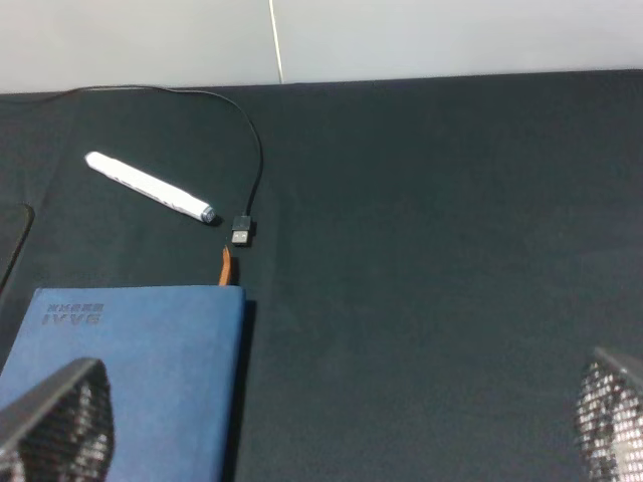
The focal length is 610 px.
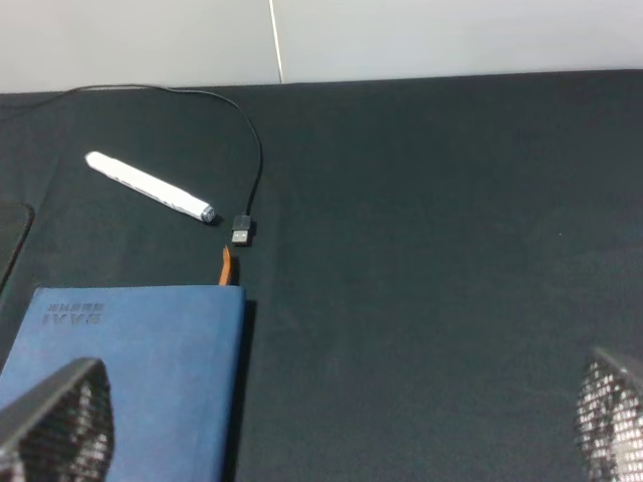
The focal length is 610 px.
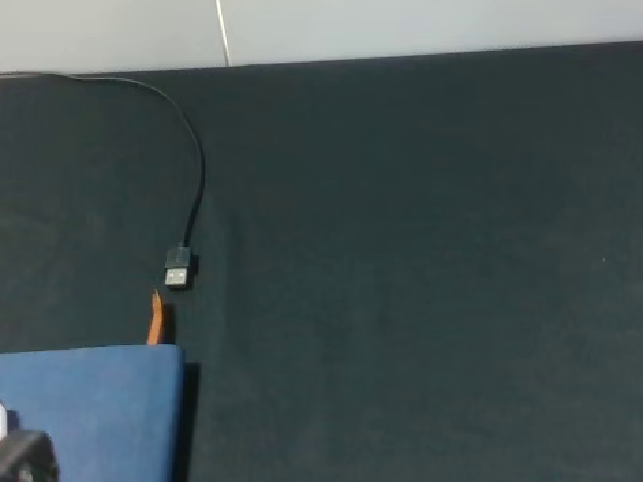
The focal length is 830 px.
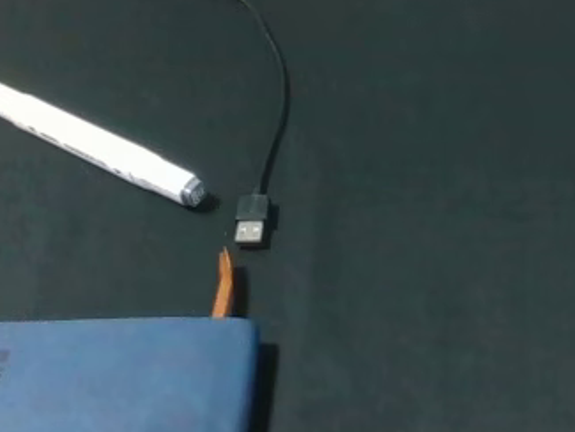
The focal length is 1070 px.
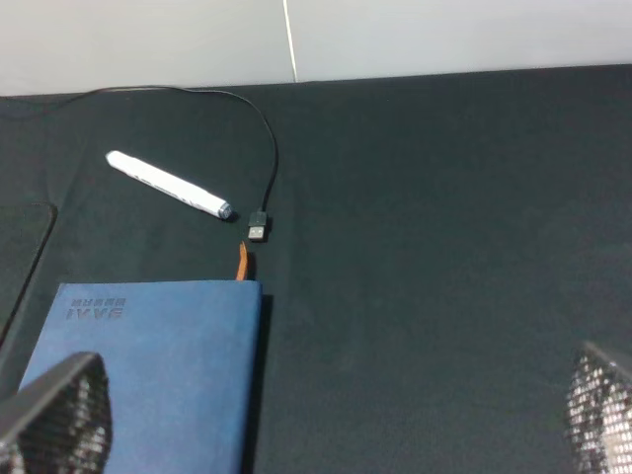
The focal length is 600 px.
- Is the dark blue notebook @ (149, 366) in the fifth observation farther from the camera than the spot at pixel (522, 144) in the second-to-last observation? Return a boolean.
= False
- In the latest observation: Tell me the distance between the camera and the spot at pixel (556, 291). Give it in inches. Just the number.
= 17.6
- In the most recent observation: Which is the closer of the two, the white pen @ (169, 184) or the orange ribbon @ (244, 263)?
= orange ribbon
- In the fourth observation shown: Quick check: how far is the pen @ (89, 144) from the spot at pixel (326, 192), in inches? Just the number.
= 4.9
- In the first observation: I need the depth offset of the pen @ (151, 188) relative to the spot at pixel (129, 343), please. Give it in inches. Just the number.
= 4.7
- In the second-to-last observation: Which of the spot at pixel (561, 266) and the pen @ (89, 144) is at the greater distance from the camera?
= pen @ (89, 144)
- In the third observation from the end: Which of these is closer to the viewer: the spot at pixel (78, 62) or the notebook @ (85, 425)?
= notebook @ (85, 425)
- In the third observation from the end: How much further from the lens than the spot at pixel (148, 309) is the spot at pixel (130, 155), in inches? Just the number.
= 4.0
